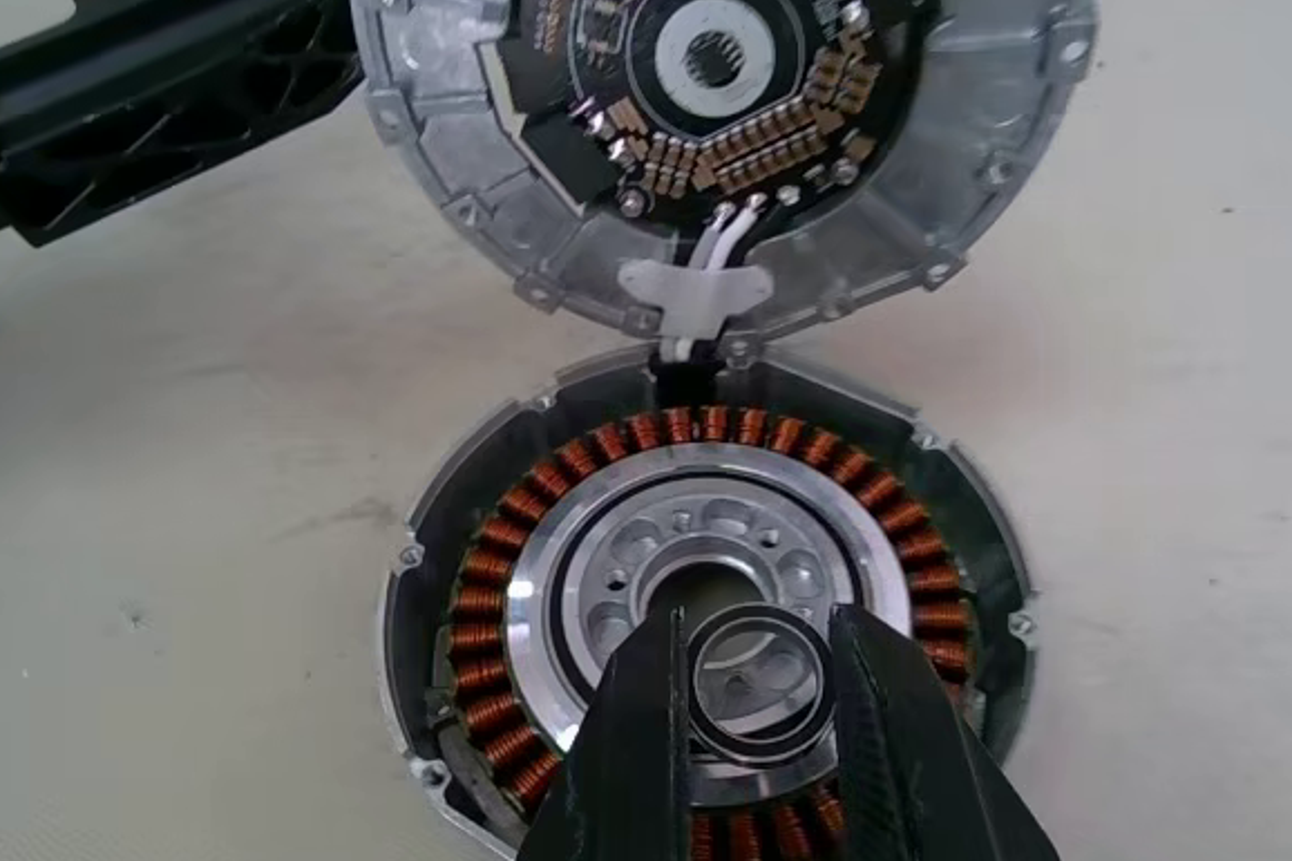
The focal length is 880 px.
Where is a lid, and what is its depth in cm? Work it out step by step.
Location: (741, 150)
Endpoints: (403, 154), (1038, 154)
Size in the image = 1038 - 403 = 635 px
True size ≈ 8.9 cm
Distance from the camera = focal length * true size / size in the image = 880 * 8.9 / 635 = 12.3 cm
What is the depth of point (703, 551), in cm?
13.8
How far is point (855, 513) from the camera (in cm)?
13.7
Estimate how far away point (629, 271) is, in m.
0.138
